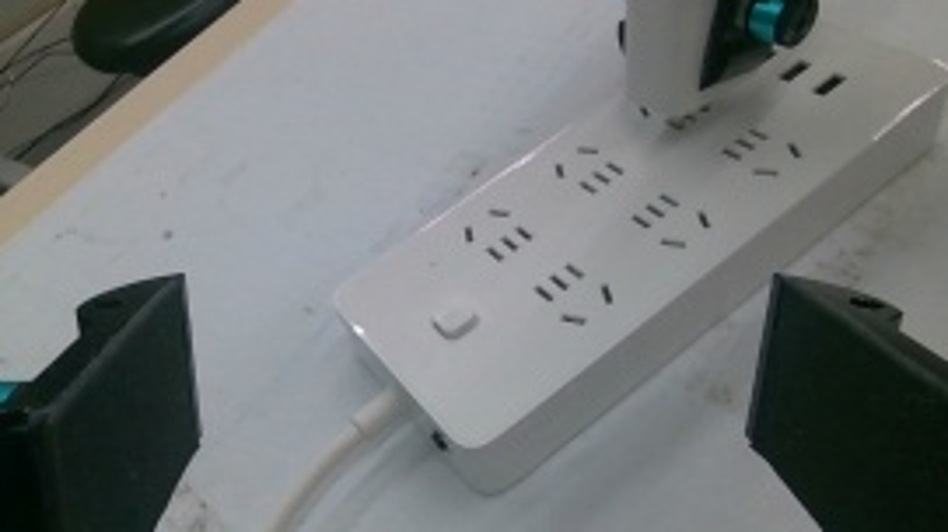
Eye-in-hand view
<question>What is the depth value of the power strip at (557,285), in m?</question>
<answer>0.243 meters</answer>
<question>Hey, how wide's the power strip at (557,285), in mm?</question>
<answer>88 millimeters</answer>
